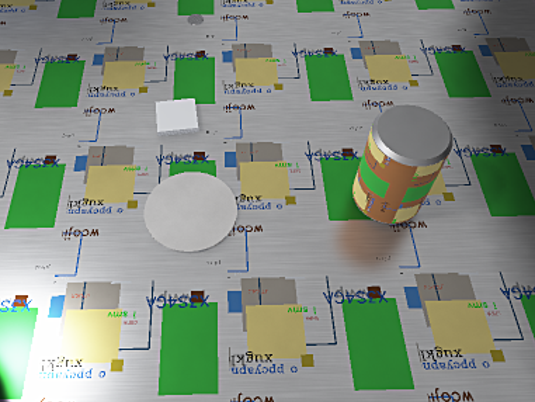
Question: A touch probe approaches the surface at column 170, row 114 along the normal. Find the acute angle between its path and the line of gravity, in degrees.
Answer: around 0 degrees

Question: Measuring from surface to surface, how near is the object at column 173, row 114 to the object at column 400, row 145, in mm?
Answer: around 191 mm

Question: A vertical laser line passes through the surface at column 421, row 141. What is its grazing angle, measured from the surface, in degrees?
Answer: around 90 degrees

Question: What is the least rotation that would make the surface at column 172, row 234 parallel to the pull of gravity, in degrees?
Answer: around 90 degrees

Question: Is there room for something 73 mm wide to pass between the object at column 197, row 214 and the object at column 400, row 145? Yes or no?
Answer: yes

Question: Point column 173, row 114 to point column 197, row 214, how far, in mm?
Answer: around 142 mm

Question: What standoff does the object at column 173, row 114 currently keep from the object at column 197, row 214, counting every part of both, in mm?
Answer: around 60 mm

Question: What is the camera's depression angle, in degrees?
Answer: around 57 degrees

